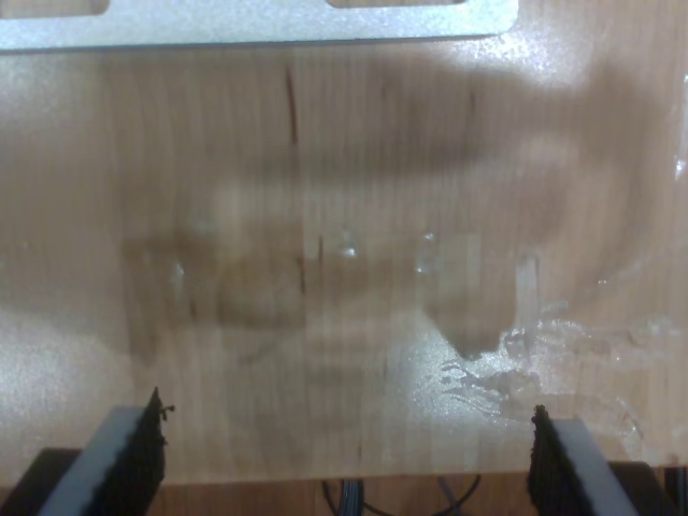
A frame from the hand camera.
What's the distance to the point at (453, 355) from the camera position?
about 16.6 cm
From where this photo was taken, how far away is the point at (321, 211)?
about 15.5 cm
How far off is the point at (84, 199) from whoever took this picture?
about 15.2 cm
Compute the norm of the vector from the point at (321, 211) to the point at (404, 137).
about 2.6 cm
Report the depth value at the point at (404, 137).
about 15.0 cm
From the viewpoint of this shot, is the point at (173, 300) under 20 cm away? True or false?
true
